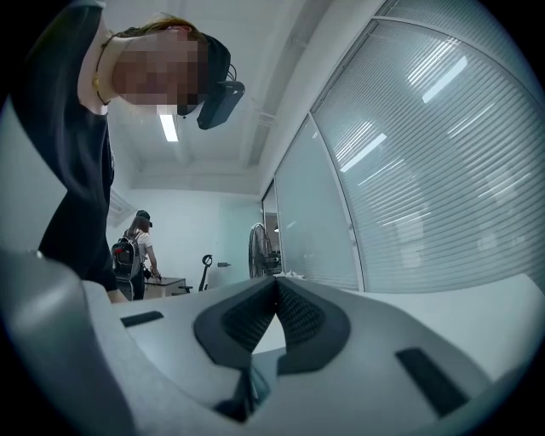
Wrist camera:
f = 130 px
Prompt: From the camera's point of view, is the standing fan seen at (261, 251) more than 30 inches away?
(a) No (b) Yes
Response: (b)

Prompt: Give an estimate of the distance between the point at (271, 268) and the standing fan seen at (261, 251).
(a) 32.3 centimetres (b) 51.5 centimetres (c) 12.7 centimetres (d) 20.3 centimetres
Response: (d)

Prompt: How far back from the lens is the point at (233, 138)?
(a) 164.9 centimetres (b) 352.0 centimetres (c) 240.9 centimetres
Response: (c)

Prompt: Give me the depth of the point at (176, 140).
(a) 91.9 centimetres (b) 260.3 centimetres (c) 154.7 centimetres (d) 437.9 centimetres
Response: (c)

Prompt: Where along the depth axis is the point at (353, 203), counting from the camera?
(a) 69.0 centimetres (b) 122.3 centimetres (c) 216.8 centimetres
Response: (a)

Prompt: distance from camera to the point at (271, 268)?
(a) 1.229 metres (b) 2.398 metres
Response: (a)

